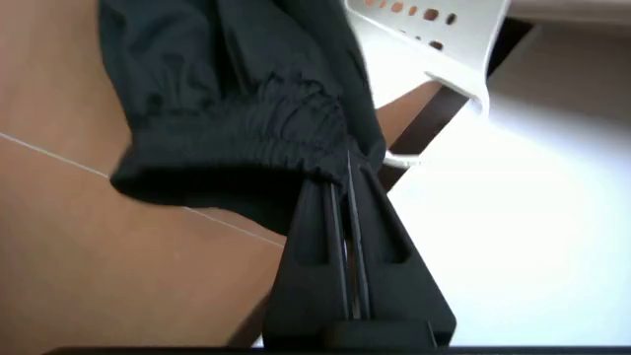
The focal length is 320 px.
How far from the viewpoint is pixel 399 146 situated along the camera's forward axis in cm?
78.5

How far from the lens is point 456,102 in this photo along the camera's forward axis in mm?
716

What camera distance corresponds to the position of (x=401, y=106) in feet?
2.481
